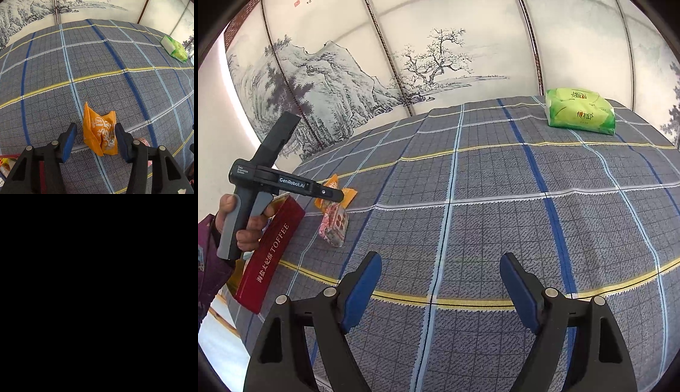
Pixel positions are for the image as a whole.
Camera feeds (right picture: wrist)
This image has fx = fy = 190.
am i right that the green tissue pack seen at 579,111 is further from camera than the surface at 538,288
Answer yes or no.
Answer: Yes.
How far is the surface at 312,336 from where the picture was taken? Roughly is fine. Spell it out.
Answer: Twelve centimetres.
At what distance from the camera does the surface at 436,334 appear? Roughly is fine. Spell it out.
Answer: Eleven centimetres.
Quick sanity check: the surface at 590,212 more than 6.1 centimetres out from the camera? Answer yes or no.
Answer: Yes.
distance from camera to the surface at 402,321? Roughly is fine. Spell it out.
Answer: Twelve centimetres.
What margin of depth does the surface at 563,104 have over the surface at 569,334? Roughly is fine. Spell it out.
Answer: Fifteen centimetres.
